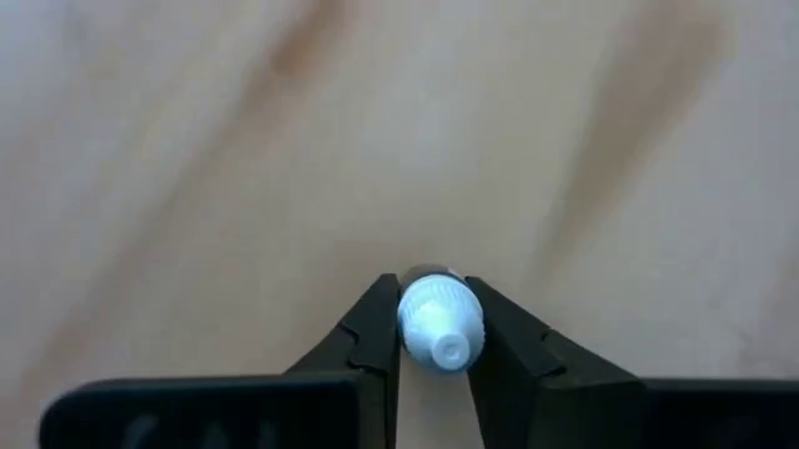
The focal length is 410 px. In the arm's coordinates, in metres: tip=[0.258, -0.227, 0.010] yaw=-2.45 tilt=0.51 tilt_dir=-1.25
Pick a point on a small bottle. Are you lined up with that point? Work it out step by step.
Small bottle: pixel (440, 312)
Going straight down, the gripper lands at: (434, 297)
Gap right in the picture ~ -0.008 m
Gap up in the picture ~ -0.001 m
Picture right, in the arm's axes = (cos(yaw), sin(yaw)) = (cos(-2.45), sin(-2.45)) = (-0.770, -0.638)
Picture up, in the arm's axes = (-sin(yaw), cos(yaw)) = (0.638, -0.770)
Move = gap right * picture right + gap up * picture up = -0.008 * (-0.770, -0.638) + (-0.001) * (0.638, -0.770) = (0.006, 0.006) m
New position = tip + move = (0.258, -0.227) + (0.006, 0.006) = (0.264, -0.221) m
Distance to move = sqrt(0.006**2 + 0.006**2) = 0.008 m
Lined up (within 0.02 m)? 0.008 < 0.02, so yes
